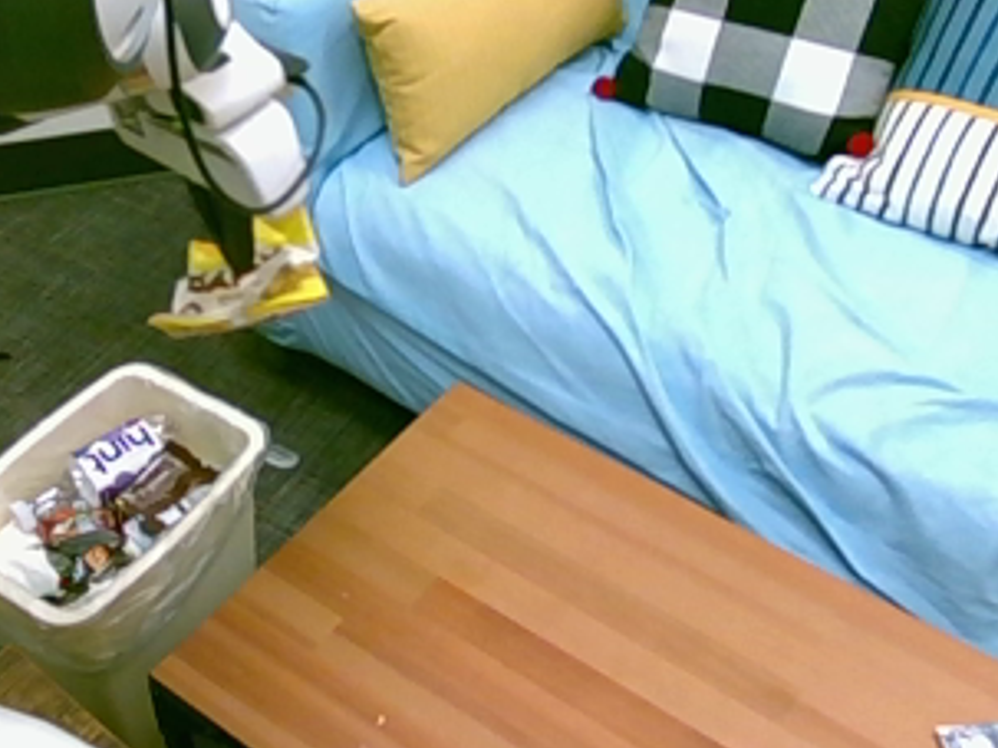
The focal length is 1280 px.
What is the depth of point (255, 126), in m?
0.864
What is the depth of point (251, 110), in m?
0.866
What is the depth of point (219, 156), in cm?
90.3
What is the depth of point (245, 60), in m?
0.858
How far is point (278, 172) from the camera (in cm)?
88.6
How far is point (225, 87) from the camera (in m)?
0.846
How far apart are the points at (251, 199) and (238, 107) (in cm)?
7.4
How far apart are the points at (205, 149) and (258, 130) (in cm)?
6.2
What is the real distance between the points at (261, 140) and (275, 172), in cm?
2.6
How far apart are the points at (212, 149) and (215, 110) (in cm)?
6.3
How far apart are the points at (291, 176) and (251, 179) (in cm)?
3.2
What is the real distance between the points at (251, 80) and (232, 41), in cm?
3.8
